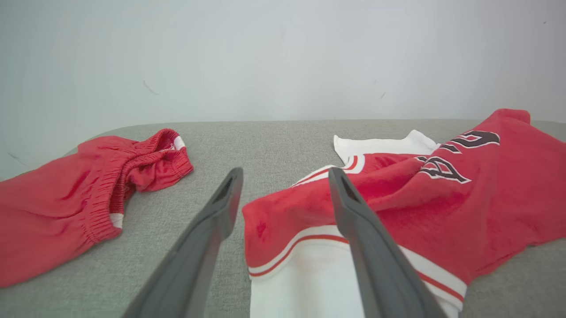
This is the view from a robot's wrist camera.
What's the depth to the point at column 281, row 47, in m? Tell me briefly.
Answer:
Roughly 0.473m from the viewpoint.
Between the point at column 72, row 296 and the point at column 105, row 183, how much farther out is the latter, in m? Tell me briefly.
Answer:
0.045m, approximately.
Find the real distance, not the image one, between the point at column 281, row 47 and the point at column 105, row 183. I need it in m. Tell me briefly.
Answer:
Around 0.416m.
